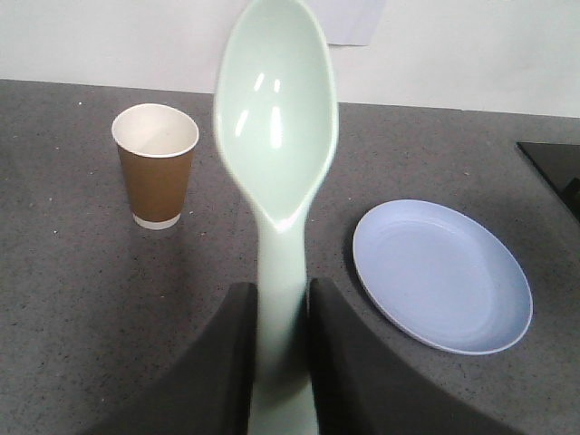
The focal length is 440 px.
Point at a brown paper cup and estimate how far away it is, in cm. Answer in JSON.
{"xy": [155, 165], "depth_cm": 45.3}
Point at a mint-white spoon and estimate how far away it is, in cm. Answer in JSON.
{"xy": [277, 119], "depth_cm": 13.4}
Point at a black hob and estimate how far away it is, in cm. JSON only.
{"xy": [555, 172], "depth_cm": 78.5}
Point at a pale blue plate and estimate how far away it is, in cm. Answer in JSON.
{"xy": [441, 275], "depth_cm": 56.9}
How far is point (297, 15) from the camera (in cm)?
14.4
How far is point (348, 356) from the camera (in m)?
0.08
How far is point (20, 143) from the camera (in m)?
0.60
